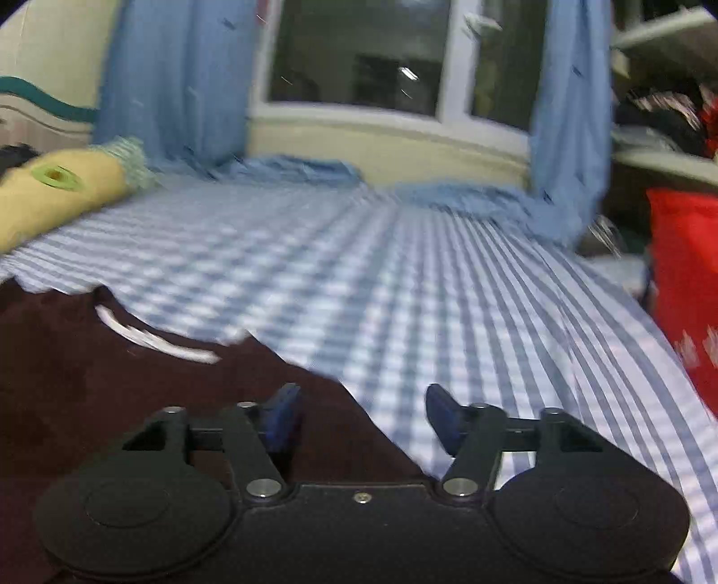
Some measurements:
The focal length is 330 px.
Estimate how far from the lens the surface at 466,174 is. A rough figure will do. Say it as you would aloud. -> one hundred nineteen centimetres
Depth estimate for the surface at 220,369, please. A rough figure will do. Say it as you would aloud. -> twenty-five centimetres
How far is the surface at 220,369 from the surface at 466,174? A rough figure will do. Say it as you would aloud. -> one hundred twenty-one centimetres
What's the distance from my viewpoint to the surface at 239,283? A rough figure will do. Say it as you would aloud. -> forty centimetres
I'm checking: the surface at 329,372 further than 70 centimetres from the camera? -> no
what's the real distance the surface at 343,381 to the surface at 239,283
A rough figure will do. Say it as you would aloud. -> twenty-one centimetres
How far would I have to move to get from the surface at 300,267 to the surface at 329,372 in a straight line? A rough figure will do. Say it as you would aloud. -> twenty-three centimetres
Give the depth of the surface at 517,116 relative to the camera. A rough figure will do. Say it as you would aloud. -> one hundred eleven centimetres
